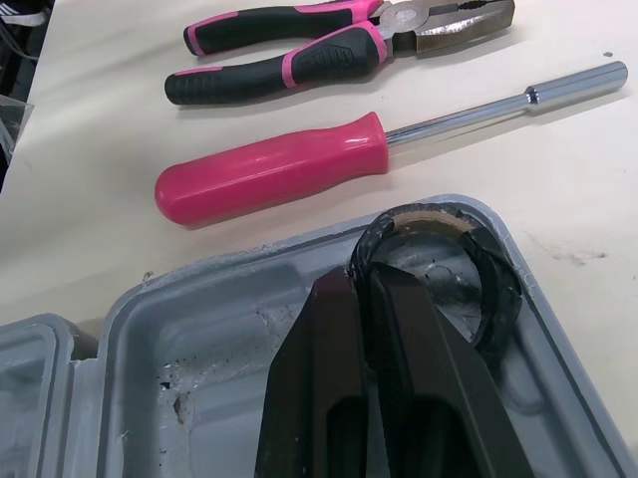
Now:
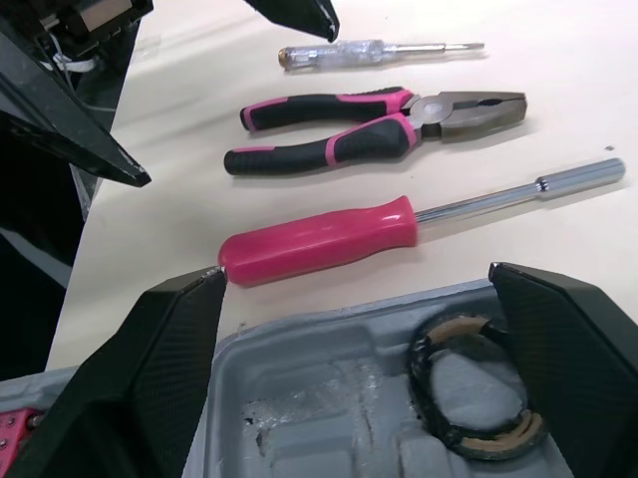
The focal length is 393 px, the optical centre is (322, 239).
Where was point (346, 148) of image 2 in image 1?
[306, 65]
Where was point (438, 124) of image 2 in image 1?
[412, 33]
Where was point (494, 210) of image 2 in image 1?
[477, 129]
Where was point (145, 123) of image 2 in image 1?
[78, 55]
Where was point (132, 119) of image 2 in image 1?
[63, 51]
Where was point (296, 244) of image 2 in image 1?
[245, 172]
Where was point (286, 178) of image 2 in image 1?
[239, 106]
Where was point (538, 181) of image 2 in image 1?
[528, 91]
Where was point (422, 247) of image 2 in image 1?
[394, 174]
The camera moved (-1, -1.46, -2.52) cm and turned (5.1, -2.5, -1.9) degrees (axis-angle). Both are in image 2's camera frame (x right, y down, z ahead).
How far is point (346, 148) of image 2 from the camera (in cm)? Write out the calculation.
In image 1: (306, 65)
Lens distortion: small
With the camera's turn undone = (306, 65) rotated by (-5.1, 2.5, 1.9) degrees = (328, 105)
Parallax in y = 105 − 148 = -43 px
Pixels from centre = 105 − 239 = -134 px
Depth = (focal length × move down − pixels from centre × move ahead) ÷ parallax = (393 × (-1.46) − (-134) × (-2.52)) ÷ (-43) = (-573.78 − 337.68) ÷ (-43) = -911.46 ÷ (-43) = 21.2 cm
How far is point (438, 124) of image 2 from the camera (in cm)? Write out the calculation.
In image 1: (412, 33)
Lens distortion: small
With the camera's turn undone = (412, 33) rotated by (-5.1, 2.5, 1.9) degrees = (432, 77)
Parallax in y = 77 − 124 = -47 px
Pixels from centre = 77 − 239 = -162 px
Depth = (focal length × move down − pixels from centre × move ahead) ÷ parallax = (393 × (-1.46) − (-162) × (-2.52)) ÷ (-47) = (-573.78 − 408.24) ÷ (-47) = -982.02 ÷ (-47) = 20.9 cm
